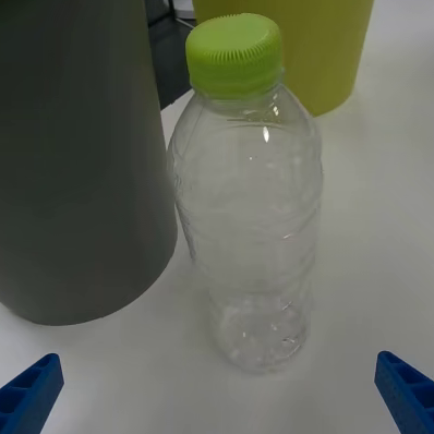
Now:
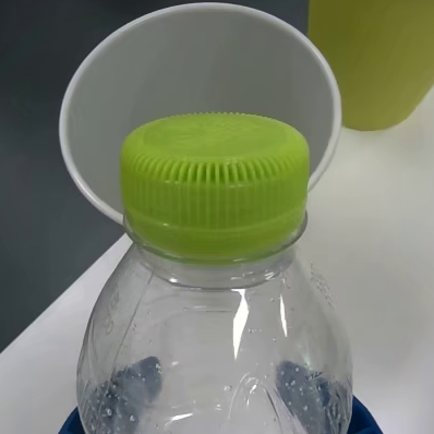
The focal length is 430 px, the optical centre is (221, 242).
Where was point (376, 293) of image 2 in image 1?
[324, 307]
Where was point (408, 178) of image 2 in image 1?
[351, 161]
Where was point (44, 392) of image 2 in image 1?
out of view
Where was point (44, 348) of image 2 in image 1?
out of view
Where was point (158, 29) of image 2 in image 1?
out of view
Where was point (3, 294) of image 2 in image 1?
out of view
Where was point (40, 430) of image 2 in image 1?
out of view
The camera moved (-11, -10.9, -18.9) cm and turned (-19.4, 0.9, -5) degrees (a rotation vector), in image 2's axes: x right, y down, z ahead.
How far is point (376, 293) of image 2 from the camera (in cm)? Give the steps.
Same point in image 1: (324, 307)
Lens distortion: small
With the camera's turn undone = (324, 307) rotated by (19.4, -0.9, 5) degrees = (318, 169)
Shift in y = 169 - 293 = -124 px
Pixels from centre = 169 - 242 = -73 px
Depth = (focal length * move down - pixels from centre * move ahead) / shift = (430 * (-10.9) - (-73) * (-18.9)) / (-124) = (-4687 - 1379.7) / (-124) = -6066.7 / (-124) = 48.9 cm
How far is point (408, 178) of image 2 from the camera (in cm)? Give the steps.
Same point in image 1: (351, 161)
Lens distortion: small
With the camera's turn undone = (351, 161) rotated by (19.4, -0.9, 5) degrees = (374, 8)
Shift in y = 8 - 178 = -170 px
Pixels from centre = 8 - 242 = -234 px
Depth = (focal length * move down - pixels from centre * move ahead) / shift = (430 * (-10.9) - (-234) * (-18.9)) / (-170) = (-4687 - 4422.6) / (-170) = -9109.6 / (-170) = 53.6 cm
